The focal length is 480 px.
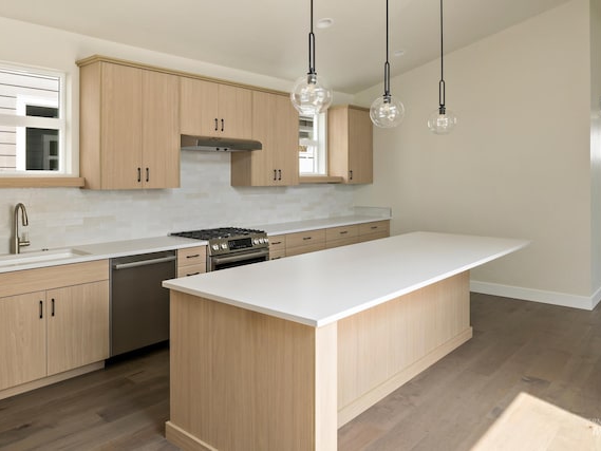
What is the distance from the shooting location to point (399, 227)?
22.0ft

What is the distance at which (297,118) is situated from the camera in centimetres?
550

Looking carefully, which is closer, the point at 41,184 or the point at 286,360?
the point at 286,360

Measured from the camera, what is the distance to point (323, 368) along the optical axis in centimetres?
202

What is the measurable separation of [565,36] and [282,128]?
10.4ft

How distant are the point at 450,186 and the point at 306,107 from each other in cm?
406

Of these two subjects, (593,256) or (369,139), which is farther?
(369,139)

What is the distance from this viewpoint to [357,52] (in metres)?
5.33

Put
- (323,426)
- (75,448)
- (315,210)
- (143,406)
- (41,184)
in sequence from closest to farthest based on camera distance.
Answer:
(323,426)
(75,448)
(143,406)
(41,184)
(315,210)

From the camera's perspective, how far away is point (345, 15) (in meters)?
4.39

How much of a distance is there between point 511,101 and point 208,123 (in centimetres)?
351

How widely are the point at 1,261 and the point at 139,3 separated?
2.13 meters

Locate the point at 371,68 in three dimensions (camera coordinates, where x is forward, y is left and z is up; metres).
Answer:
(5.92, -0.88, 1.95)

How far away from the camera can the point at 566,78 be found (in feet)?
16.8

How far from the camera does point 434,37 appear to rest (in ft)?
17.5

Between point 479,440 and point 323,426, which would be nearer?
point 323,426

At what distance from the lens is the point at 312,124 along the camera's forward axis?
6.46 meters

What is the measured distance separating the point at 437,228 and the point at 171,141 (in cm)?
368

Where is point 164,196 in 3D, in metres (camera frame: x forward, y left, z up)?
(4.58, 1.30, 0.27)

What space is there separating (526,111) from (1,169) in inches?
206

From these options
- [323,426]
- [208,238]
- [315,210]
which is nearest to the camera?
[323,426]

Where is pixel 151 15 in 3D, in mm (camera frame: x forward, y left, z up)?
(3768, 1171, 1653)

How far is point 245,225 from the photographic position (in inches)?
214
